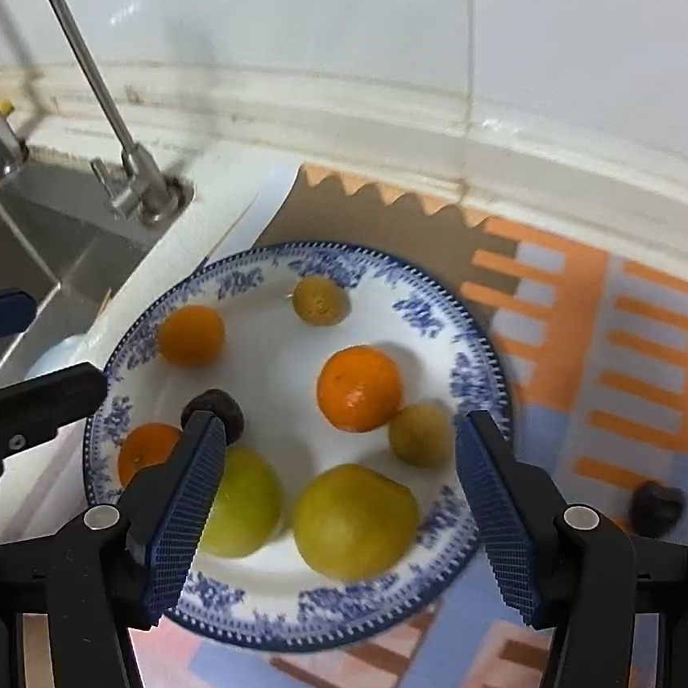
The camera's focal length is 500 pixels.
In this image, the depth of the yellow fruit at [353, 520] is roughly 16.6 centimeters.
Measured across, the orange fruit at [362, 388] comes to 3.9 centimeters.
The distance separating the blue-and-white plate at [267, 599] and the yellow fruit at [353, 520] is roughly 6.3 centimeters.
